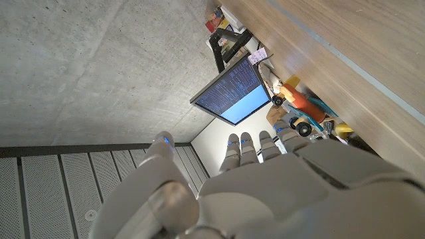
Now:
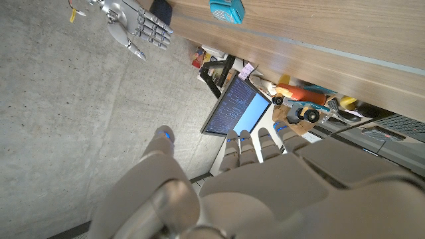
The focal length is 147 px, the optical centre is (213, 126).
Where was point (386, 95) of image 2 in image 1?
[385, 140]
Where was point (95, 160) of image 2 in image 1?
[71, 87]
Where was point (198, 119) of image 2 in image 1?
[195, 88]
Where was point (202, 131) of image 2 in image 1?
[191, 101]
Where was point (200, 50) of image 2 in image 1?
[219, 11]
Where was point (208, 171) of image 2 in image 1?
[190, 141]
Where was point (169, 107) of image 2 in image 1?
[167, 63]
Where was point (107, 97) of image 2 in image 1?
[98, 22]
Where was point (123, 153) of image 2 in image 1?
[105, 91]
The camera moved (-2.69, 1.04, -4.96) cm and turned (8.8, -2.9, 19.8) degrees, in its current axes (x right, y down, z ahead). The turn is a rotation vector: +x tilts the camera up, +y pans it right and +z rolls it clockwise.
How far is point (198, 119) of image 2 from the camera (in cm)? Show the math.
In image 1: (195, 88)
Lens distortion: small
Corrected for the turn = (195, 88) rotated by (-8.8, 2.9, -19.8) degrees = (195, 118)
Shift in x = 195 - 198 = -3 px, too small to triangulate
Estimated depth ≈ 178.1 cm
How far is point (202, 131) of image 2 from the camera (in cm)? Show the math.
In image 1: (191, 101)
Lens distortion: small
Corrected for the turn = (191, 101) rotated by (-8.8, 2.9, -19.8) degrees = (195, 131)
Shift in x = 195 - 202 = -7 px, too small to triangulate
Estimated depth ≈ 84.4 cm
